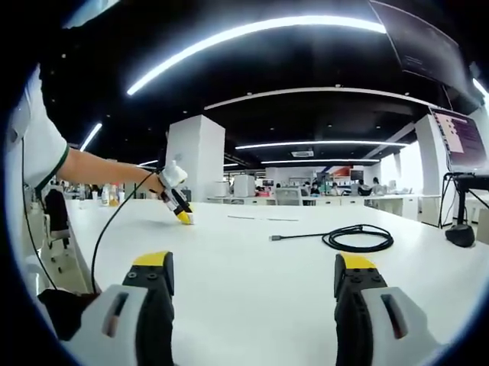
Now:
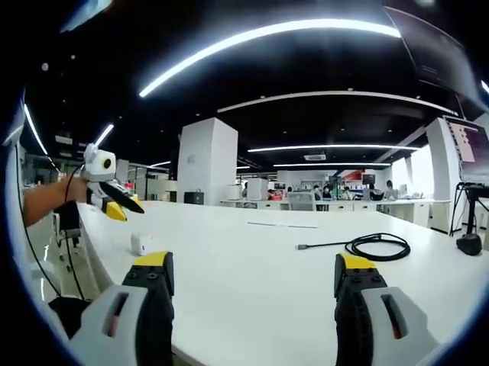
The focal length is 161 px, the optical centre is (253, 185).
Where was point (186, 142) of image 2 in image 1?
[174, 140]
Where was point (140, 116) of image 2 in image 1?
[128, 114]
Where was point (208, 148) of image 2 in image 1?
[196, 145]
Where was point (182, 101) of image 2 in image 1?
[169, 99]
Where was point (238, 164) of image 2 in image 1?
[226, 161]
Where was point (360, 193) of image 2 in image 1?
[348, 189]
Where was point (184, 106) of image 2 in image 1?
[171, 103]
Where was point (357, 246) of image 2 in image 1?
[336, 238]
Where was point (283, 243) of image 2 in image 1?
[259, 235]
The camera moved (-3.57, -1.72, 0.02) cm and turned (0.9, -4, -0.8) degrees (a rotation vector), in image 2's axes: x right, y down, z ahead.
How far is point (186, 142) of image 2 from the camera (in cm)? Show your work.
Match in image 1: (174, 140)
Lens distortion: too large to triangulate
Depth ≈ 362.8 cm
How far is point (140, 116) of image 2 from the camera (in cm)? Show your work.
Match in image 1: (128, 114)
Lens distortion: too large to triangulate
Depth ≈ 299.0 cm
